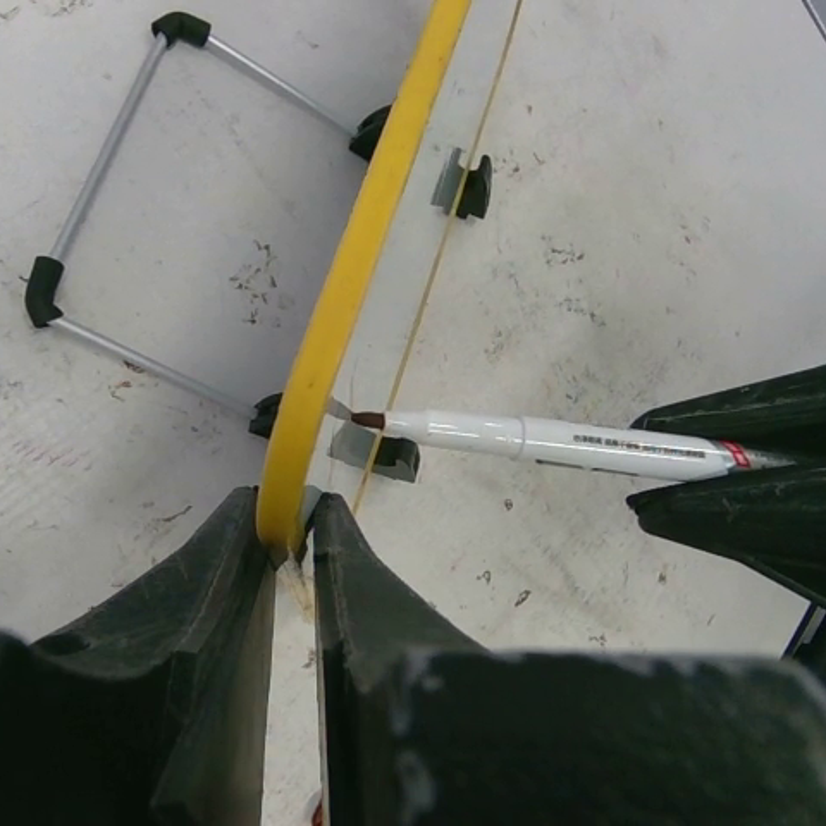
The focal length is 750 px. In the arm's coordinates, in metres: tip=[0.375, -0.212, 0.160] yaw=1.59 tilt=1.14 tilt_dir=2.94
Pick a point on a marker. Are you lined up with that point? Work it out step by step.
Marker: at (554, 443)
Where the gripper would land, going straight down: (132, 538)
Offset right in the picture ≈ 0.050 m
Offset up in the picture ≈ 0.014 m
Picture right, in the arm's axes = (cos(yaw), sin(yaw)) = (cos(1.59), sin(1.59)) = (-0.019, 1.000)
Picture up, in the arm's axes = (-sin(yaw), cos(yaw)) = (-1.000, -0.019)
Move = offset right × picture right + offset up × picture up = 0.050 × (-0.019, 1.000) + 0.014 × (-1.000, -0.019) = (-0.015, 0.050) m
New position = tip + move = (0.375, -0.212) + (-0.015, 0.050) = (0.360, -0.162) m
Distance to move = √((-0.015)² + 0.050²) = 0.052 m
Lined up (within 0.02 m)? 0.052 ≥ 0.02, so no
